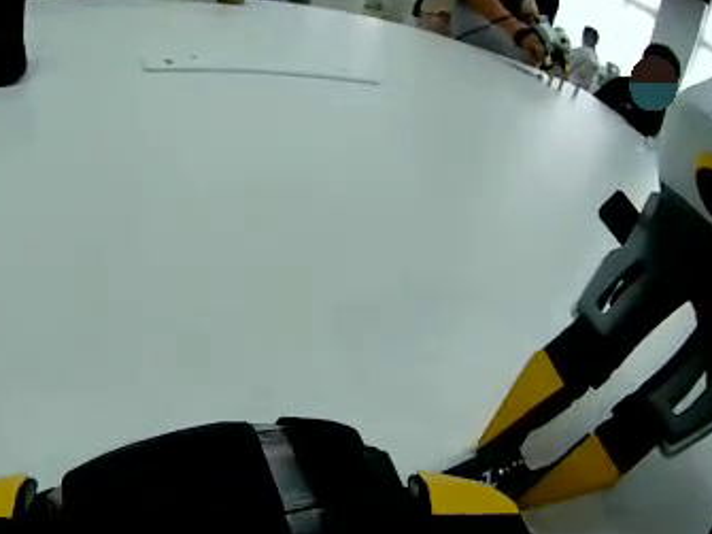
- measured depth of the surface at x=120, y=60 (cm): 40.9
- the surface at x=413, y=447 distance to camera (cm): 17.7
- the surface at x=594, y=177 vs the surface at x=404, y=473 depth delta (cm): 41.6
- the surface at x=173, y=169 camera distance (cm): 27.1
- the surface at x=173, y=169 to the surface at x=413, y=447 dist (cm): 22.1
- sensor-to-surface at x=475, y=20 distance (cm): 127.3
